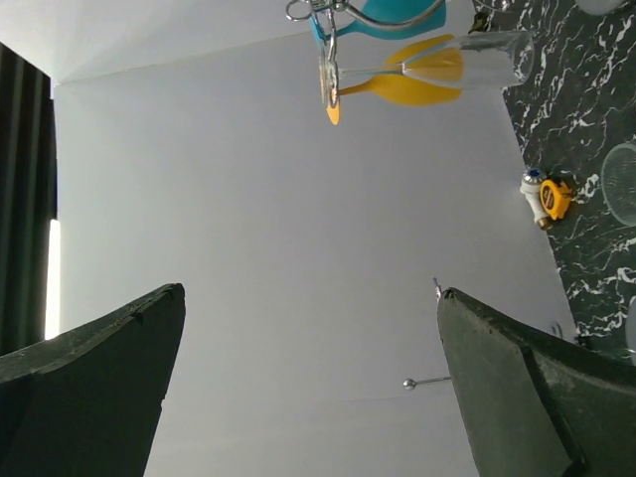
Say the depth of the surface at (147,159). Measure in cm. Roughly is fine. 92 cm.
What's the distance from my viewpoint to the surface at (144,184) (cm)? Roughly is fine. 90 cm.
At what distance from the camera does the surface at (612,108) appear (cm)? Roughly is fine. 52 cm.
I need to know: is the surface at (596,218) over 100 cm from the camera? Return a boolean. False
